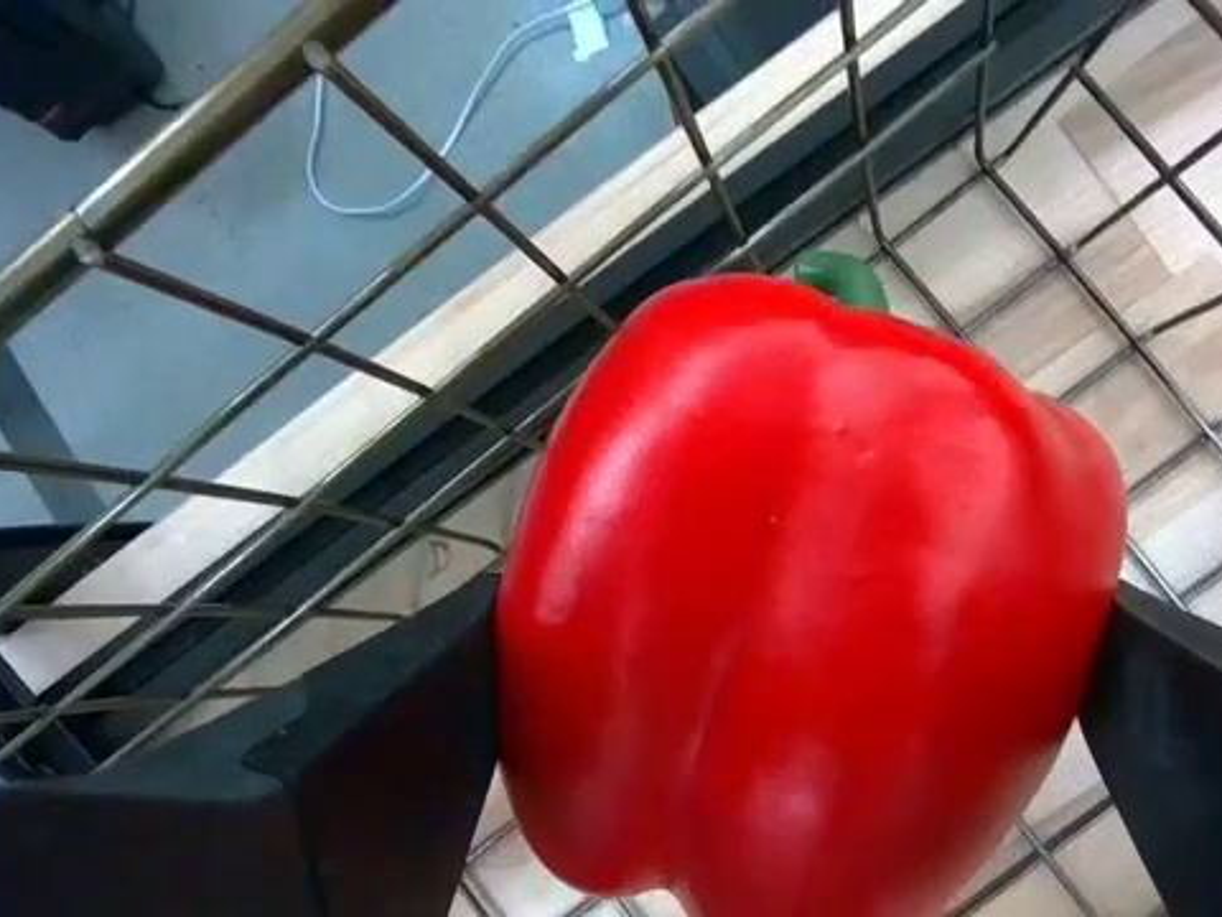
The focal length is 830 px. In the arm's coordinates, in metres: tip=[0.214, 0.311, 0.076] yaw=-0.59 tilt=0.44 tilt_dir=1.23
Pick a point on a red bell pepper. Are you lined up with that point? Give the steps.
Red bell pepper: at (815, 587)
Where the gripper would land: (793, 610)
Offset right in the picture ≈ 0.004 m
Offset up in the picture ≈ 0.005 m
Picture right, in the arm's axes = (cos(yaw), sin(yaw)) = (cos(-0.59), sin(-0.59)) = (0.831, -0.556)
Picture up, in the arm's axes = (-sin(yaw), cos(yaw)) = (0.556, 0.831)
Move = offset right * picture right + offset up * picture up = 0.004 * (0.831, -0.556) + 0.005 * (0.556, 0.831) = (0.006, 0.002) m
Goal = tip + move = (0.214, 0.311) + (0.006, 0.002) = (0.220, 0.313) m
Distance to move = sqrt(0.006^2 + 0.002^2) = 0.006 m
Lined up (within 0.02 m)? 0.006 < 0.02, so yes
